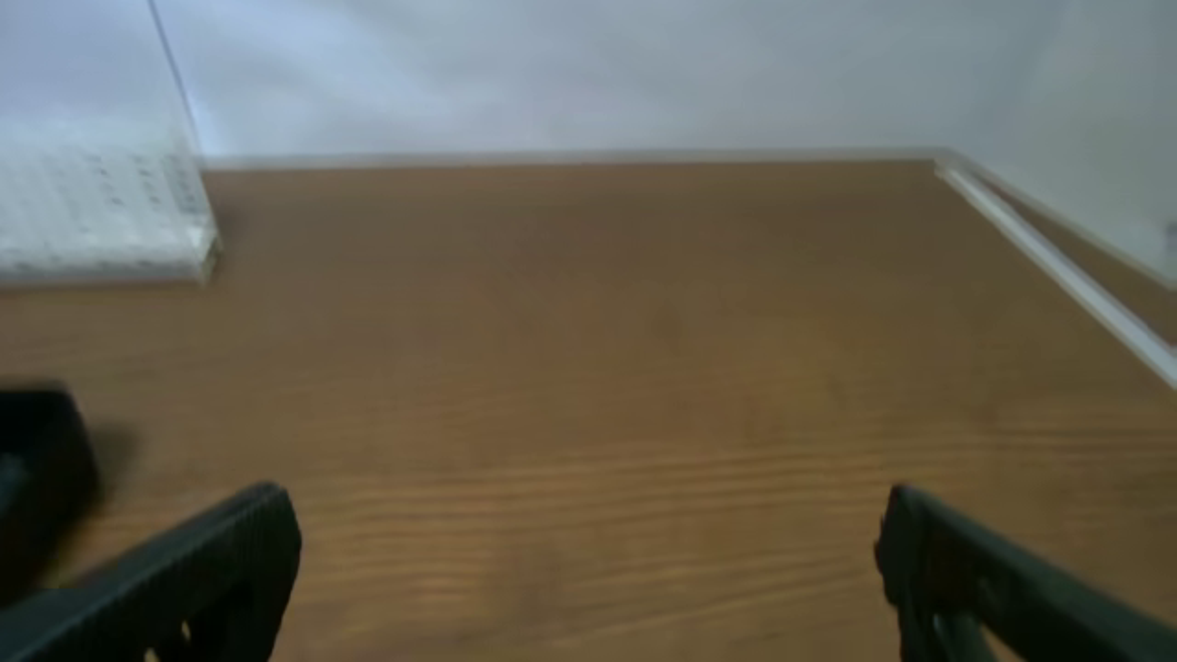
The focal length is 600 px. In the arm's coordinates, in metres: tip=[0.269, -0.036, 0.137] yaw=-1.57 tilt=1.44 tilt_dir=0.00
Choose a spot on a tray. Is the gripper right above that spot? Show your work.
Tray: pixel (37, 480)
Spot straight below the gripper: below the picture
Offset right in the picture ~ -0.208 m
Offset up in the picture ~ 0.089 m
Picture right, in the arm's axes = (cos(yaw), sin(yaw)) = (cos(-1.57), sin(-1.57)) = (0.001, -1.000)
Picture up, in the arm's axes = (-sin(yaw), cos(yaw)) = (1.000, 0.001)
Move = offset right * picture right + offset up * picture up = -0.208 * (0.001, -1.000) + 0.089 * (1.000, 0.001) = (0.089, 0.208) m
Target = tip + move = (0.269, -0.036) + (0.089, 0.208) = (0.358, 0.172) m
Distance to move = sqrt(0.089**2 + 0.208**2) = 0.226 m
Lined up (within 0.02 m)? 0.226 >= 0.02, so no
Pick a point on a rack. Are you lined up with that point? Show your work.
Rack: pixel (102, 210)
Spot straight below the gripper: below the picture
Offset right in the picture ~ -0.307 m
Offset up in the picture ~ 0.283 m
Picture right, in the arm's axes = (cos(yaw), sin(yaw)) = (cos(-1.57), sin(-1.57)) = (0.001, -1.000)
Picture up, in the arm's axes = (-sin(yaw), cos(yaw)) = (1.000, 0.001)
Move = offset right * picture right + offset up * picture up = -0.307 * (0.001, -1.000) + 0.283 * (1.000, 0.001) = (0.283, 0.307) m
Target = tip + move = (0.269, -0.036) + (0.283, 0.307) = (0.552, 0.271) m
Distance to move = sqrt(0.283**2 + 0.307**2) = 0.418 m
Lined up (within 0.02 m)? 0.418 >= 0.02, so no
